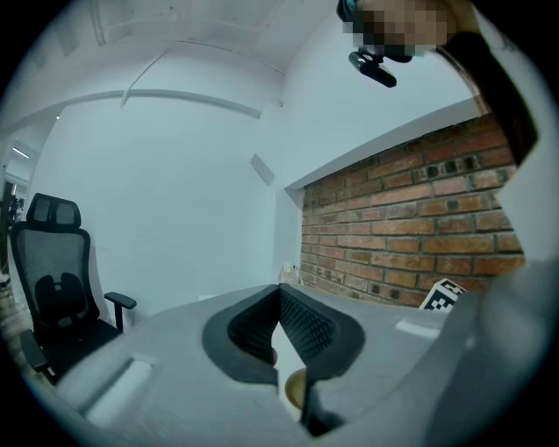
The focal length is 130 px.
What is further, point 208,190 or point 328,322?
point 208,190

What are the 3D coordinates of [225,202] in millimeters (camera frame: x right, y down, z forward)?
(-353, -139, 818)

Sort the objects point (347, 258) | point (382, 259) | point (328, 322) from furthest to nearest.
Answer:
point (347, 258) → point (382, 259) → point (328, 322)

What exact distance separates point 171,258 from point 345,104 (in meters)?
1.20

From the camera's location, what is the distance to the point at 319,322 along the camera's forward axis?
62 millimetres

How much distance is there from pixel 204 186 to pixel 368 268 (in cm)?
98.0

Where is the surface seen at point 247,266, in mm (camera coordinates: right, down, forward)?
(-210, 284, 848)

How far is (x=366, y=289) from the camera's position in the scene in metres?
0.45

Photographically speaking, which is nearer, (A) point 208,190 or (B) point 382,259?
(B) point 382,259

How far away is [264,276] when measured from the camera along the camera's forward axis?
841 millimetres

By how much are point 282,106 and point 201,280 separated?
1606 millimetres

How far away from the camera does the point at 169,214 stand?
66.1 centimetres

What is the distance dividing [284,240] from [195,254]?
1.847 ft

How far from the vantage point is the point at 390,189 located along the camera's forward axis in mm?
405

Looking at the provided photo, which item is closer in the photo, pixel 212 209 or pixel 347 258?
pixel 347 258

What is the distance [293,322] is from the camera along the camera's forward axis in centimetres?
8.2

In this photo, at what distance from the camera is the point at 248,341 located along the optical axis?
2.53 inches

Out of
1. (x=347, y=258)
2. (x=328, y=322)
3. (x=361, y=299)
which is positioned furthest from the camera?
(x=347, y=258)

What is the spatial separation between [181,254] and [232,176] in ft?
1.96

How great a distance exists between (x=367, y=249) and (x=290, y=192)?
591mm

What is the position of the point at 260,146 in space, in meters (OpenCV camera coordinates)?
(-0.130, -0.518, 0.812)

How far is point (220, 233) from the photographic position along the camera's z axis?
0.79 meters

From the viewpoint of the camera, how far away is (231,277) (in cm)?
79.3
